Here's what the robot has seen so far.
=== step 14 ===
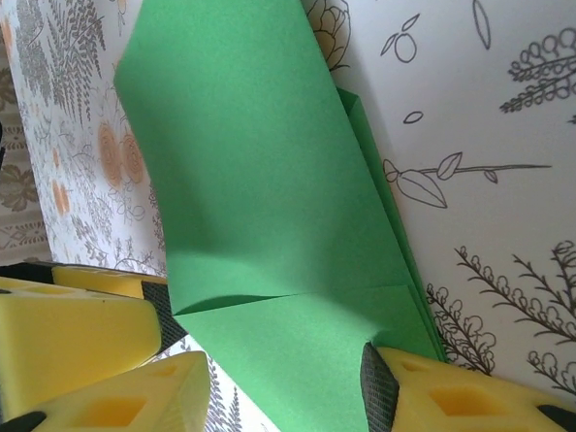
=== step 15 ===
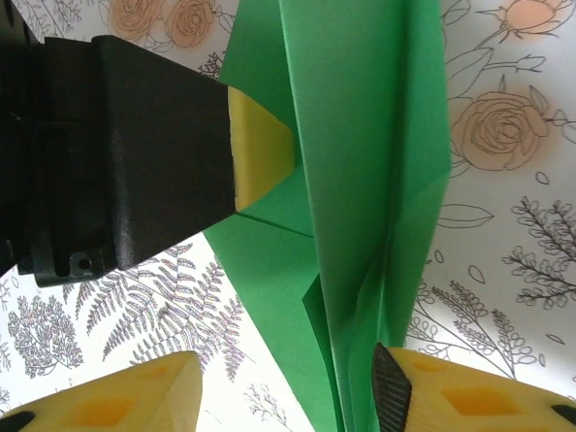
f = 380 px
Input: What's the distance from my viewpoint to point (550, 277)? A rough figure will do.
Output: 12 cm
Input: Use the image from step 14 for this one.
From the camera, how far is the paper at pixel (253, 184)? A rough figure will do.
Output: 11 cm
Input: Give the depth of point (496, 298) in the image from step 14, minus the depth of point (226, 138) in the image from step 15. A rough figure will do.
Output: -4 cm
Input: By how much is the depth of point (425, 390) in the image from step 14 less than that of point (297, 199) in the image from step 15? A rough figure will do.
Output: 7 cm
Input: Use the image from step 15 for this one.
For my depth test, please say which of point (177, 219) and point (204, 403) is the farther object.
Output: point (204, 403)
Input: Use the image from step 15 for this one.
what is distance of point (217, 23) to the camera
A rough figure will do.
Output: 18 cm
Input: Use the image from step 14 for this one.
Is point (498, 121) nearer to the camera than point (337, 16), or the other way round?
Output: point (498, 121)
